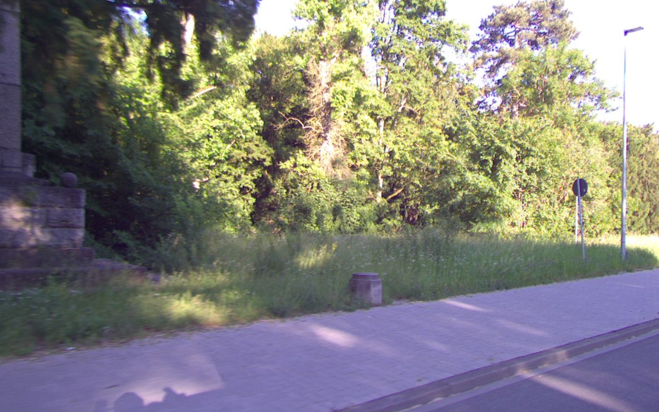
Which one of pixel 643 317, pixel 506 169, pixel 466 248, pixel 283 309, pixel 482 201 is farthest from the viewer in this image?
pixel 482 201

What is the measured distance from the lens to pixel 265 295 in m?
7.90

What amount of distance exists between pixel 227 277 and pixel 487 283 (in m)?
6.06

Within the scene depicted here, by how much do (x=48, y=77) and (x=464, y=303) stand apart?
736 cm

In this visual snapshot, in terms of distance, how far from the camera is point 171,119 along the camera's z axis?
1458cm

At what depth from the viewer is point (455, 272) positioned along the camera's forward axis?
36.6ft

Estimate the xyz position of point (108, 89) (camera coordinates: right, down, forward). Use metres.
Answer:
(-2.47, -1.24, 5.86)

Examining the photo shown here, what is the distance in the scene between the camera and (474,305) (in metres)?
9.18

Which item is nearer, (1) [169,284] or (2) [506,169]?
(1) [169,284]

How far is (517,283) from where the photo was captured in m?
12.1

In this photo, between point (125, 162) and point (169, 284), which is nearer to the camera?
point (169, 284)

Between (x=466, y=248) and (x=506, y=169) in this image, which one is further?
(x=506, y=169)

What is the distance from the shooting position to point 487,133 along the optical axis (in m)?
33.1

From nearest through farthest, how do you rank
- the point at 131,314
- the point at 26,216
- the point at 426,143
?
the point at 131,314
the point at 26,216
the point at 426,143

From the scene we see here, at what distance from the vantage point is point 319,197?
29.4 m

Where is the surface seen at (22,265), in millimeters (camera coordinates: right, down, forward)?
(-5472, 1037, 9249)

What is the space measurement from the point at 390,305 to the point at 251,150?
1337 inches

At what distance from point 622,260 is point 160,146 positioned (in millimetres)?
15618

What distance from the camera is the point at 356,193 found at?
98.4ft

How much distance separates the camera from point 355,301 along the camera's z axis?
340 inches

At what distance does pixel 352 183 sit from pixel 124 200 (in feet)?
60.9

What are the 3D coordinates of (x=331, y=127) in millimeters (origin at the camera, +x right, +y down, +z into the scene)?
(183, -4426, 30408)

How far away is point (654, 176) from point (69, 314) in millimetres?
79754
